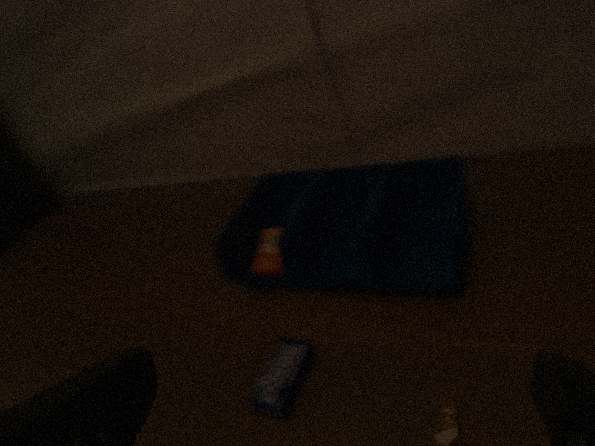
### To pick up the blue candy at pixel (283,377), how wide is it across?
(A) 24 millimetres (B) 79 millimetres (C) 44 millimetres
(C)

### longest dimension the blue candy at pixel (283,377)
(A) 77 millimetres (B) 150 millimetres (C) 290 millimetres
(A)

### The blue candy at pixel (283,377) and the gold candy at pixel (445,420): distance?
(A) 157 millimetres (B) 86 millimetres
(A)

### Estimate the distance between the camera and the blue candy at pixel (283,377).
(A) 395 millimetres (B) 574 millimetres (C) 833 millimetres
(A)

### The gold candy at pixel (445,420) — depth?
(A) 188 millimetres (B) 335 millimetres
(B)

